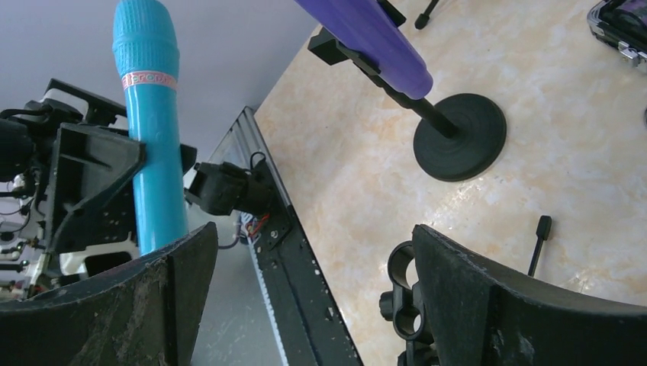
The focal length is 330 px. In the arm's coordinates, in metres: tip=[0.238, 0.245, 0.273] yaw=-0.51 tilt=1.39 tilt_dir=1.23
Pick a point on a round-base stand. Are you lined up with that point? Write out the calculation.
Round-base stand: at (455, 158)
Where the gripper would land if lowered straight down: (499, 291)
Error right in the picture: about -0.011 m
Error up in the picture: about 0.149 m
Picture right, in the arm's axes = (cos(yaw), sin(yaw)) = (cos(-0.51), sin(-0.51)) = (0.873, -0.488)
Picture up, in the arm's axes = (-sin(yaw), cos(yaw)) = (0.488, 0.873)
Move = error right * picture right + error up * picture up = -0.011 * (0.873, -0.488) + 0.149 * (0.488, 0.873) = (0.063, 0.135) m
Goal = tip + move = (0.238, 0.245) + (0.063, 0.135) = (0.301, 0.380) m
Distance to move = sqrt(0.063^2 + 0.135^2) = 0.149 m
Lined up (within 0.02 m)? 0.149 >= 0.02, so no
